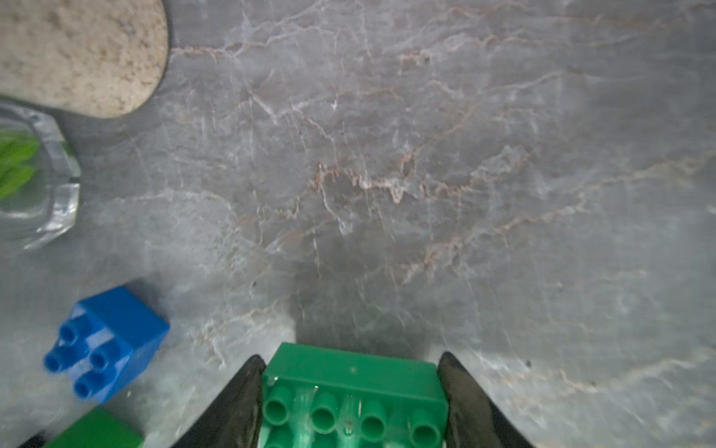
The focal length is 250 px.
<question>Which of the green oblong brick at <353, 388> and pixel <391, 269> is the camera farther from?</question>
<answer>pixel <391, 269></answer>
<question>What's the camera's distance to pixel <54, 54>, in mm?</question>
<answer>about 76 mm</answer>
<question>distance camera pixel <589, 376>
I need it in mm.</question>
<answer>about 101 mm</answer>
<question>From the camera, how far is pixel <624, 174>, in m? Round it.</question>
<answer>about 0.09 m</answer>
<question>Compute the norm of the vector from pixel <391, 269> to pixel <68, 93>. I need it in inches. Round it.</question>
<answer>about 5 in</answer>
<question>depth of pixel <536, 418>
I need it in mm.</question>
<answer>about 106 mm</answer>
